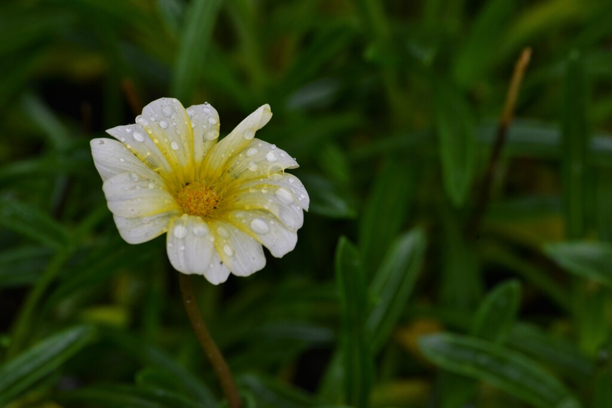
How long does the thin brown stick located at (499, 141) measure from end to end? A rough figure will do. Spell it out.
two inches

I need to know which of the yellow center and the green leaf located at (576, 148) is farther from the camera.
the green leaf

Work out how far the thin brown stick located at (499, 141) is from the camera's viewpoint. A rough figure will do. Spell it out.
eleven inches

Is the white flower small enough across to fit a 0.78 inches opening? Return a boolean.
false

